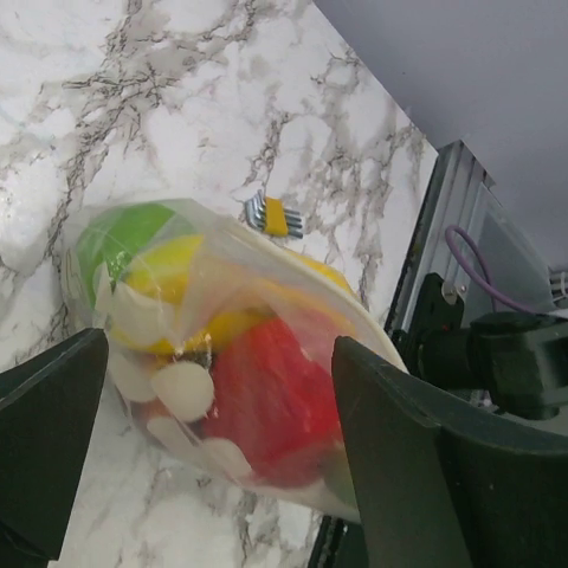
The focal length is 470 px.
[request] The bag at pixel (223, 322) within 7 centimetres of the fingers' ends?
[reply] yep
